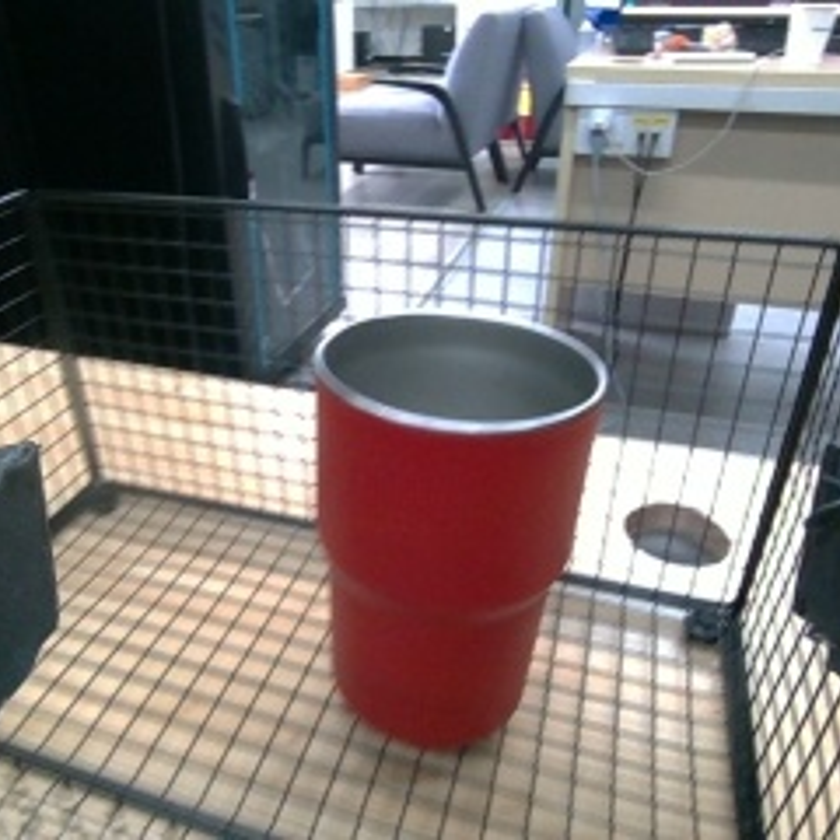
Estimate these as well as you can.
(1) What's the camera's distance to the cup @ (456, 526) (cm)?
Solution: 20.1
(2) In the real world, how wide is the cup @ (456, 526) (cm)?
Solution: 7.5
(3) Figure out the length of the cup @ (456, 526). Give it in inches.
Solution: 5.6
